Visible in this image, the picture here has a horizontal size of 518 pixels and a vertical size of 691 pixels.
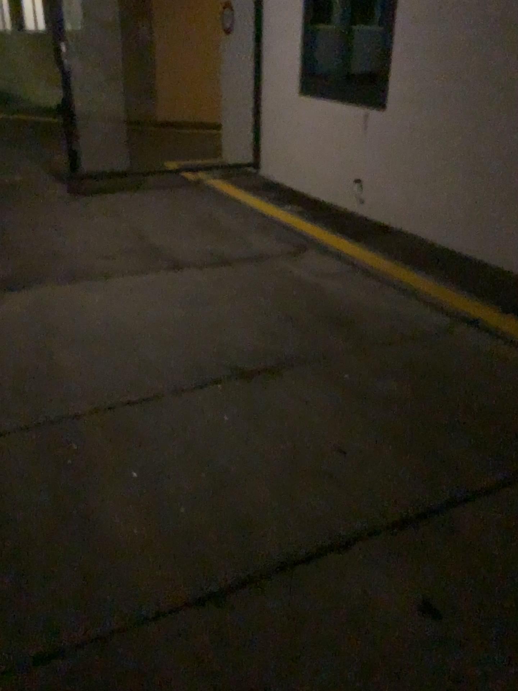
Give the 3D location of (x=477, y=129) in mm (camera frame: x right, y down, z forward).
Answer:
(1555, -1475, 4125)

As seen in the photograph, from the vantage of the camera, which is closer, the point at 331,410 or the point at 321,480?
the point at 321,480

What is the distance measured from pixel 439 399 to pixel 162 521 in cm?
141

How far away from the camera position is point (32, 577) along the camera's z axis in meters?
1.73

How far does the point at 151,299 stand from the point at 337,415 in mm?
1783

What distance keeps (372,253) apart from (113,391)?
275 centimetres

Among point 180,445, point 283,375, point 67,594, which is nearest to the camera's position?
point 67,594

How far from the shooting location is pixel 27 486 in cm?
212

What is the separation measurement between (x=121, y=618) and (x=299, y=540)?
587 mm

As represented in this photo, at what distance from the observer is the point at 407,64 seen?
464 centimetres

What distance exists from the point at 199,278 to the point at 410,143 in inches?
81.5

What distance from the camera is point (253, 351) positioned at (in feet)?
10.3

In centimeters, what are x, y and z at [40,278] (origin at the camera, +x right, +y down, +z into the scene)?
(-160, -44, 429)

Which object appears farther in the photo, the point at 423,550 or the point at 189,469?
the point at 189,469

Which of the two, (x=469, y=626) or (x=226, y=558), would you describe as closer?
(x=469, y=626)

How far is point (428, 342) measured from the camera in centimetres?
325

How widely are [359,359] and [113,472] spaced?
144 cm

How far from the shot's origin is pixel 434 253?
4617 millimetres

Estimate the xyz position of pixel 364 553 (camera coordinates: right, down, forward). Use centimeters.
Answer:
(33, 67, 182)

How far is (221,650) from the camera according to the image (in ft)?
4.93

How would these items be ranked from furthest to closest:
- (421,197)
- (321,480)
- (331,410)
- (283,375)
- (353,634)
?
(421,197)
(283,375)
(331,410)
(321,480)
(353,634)

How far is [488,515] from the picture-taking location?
6.48 feet

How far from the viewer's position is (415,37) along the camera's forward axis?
4520 mm
